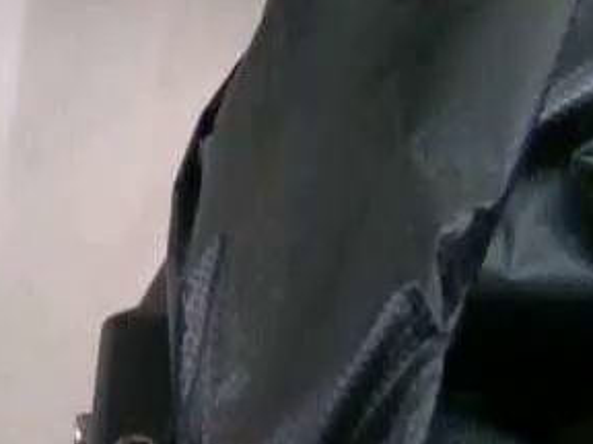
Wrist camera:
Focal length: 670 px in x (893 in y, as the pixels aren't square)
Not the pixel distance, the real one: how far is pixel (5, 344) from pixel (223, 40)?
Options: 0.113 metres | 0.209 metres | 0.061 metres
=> 0.209 metres
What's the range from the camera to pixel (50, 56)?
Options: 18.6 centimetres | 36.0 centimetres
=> 36.0 centimetres
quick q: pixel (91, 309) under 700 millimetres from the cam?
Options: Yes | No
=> Yes
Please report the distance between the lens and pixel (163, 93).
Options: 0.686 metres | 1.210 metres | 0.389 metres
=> 0.389 metres
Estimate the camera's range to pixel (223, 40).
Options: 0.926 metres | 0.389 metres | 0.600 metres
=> 0.389 metres
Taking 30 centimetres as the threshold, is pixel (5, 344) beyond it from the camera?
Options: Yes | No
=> Yes
